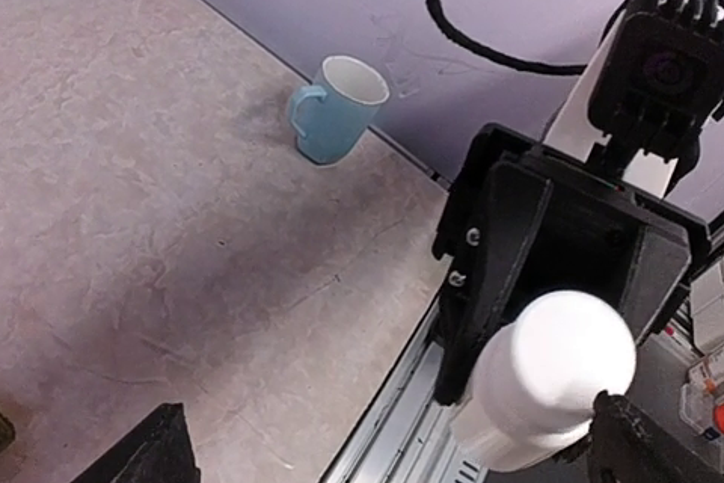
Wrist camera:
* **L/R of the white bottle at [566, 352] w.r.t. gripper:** right
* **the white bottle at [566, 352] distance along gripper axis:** 1 centimetre
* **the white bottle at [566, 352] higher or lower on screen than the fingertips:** higher
